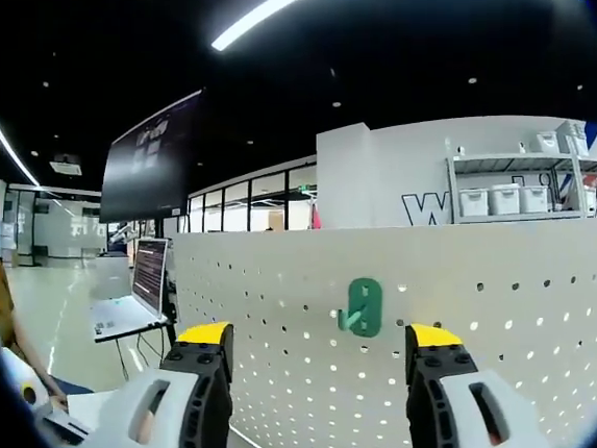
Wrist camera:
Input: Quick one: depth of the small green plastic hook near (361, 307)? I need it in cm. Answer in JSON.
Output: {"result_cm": 14.4}
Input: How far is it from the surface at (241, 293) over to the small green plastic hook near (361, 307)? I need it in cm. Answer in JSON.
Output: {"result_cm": 13.4}
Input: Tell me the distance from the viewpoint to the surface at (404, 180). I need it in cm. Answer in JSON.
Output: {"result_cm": 233.2}
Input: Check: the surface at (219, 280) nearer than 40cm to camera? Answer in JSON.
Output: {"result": true}
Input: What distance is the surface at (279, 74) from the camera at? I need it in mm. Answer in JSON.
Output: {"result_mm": 2104}
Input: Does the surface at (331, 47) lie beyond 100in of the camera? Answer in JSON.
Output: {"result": false}
